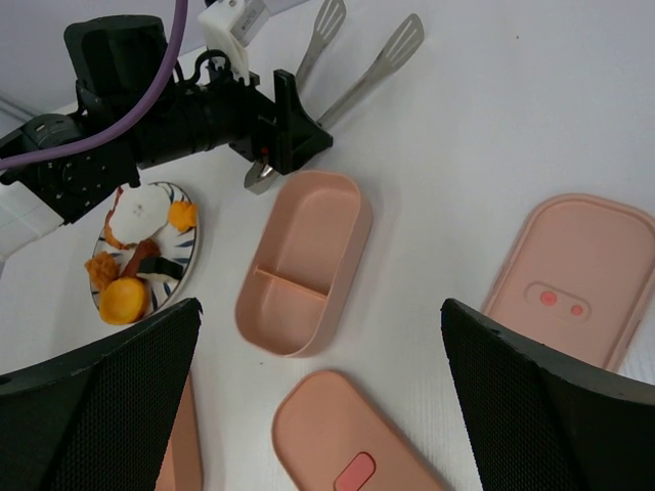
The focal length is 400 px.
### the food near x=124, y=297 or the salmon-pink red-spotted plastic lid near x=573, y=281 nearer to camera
The salmon-pink red-spotted plastic lid

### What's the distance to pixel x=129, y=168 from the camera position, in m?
0.326 metres

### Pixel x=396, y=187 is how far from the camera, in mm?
416 millimetres

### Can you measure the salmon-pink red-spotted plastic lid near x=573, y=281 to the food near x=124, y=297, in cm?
48.9 centimetres

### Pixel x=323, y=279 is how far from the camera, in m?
0.417 metres

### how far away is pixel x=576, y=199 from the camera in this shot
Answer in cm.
33.2 centimetres

